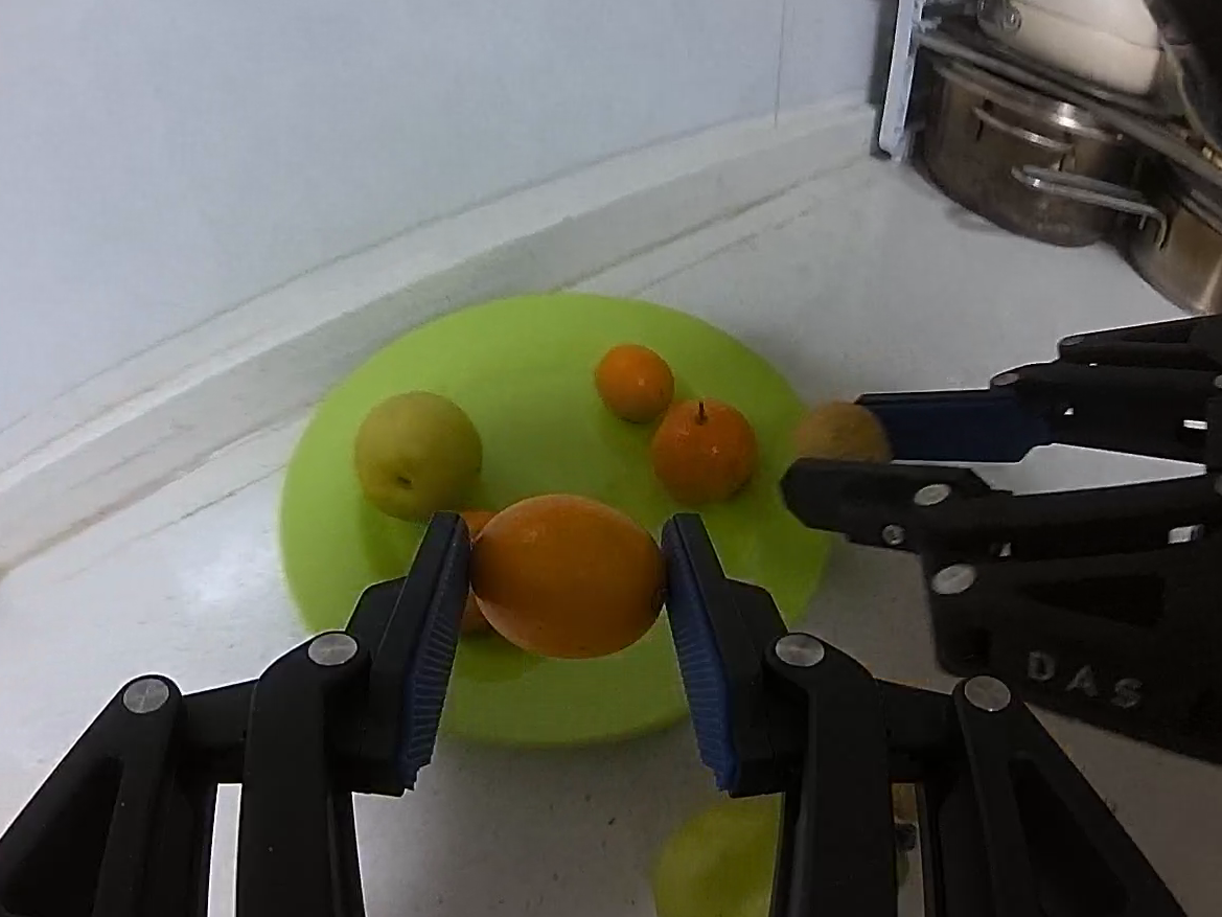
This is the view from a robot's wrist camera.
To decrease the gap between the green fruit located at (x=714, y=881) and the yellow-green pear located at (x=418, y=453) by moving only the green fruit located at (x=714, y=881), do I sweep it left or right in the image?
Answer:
left
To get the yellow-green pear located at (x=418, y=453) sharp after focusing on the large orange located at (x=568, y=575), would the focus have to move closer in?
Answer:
no
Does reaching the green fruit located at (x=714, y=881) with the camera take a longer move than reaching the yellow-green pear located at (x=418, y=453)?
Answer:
no
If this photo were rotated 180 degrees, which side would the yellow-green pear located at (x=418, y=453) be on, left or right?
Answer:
right
